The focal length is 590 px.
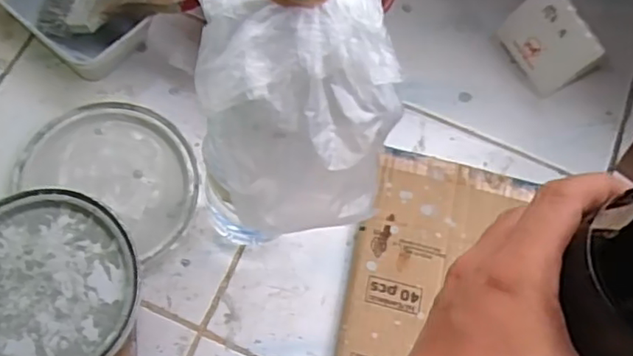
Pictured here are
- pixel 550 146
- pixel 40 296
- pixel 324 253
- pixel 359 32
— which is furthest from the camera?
pixel 550 146

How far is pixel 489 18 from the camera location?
716 mm

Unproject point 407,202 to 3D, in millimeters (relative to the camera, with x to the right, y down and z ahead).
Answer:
(84, 25, 584)

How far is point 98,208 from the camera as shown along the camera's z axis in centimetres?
51.2

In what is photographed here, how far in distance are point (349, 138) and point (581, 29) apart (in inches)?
15.87

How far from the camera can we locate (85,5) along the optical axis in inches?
23.59

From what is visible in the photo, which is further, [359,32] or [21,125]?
[21,125]

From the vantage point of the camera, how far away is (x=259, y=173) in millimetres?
315

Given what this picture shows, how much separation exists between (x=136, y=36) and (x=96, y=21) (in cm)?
4.3

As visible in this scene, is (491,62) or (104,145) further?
(491,62)

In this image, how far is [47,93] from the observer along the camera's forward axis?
58.6 cm

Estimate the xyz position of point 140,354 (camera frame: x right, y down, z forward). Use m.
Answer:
(-0.156, 0.156, 0.490)

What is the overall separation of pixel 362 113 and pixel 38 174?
1.241 ft

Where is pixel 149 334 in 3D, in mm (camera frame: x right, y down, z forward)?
(-150, 140, 501)

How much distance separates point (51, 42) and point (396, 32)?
37.6 centimetres

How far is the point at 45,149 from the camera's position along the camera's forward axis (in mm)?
555

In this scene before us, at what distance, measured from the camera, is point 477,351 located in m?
0.226

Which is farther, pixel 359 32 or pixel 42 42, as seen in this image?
pixel 42 42

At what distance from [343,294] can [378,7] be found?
0.300 m

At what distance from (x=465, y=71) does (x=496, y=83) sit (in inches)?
1.37

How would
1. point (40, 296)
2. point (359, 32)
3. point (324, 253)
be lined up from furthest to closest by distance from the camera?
point (324, 253) > point (40, 296) > point (359, 32)

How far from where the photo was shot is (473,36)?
706 millimetres

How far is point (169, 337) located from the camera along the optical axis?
0.505 m
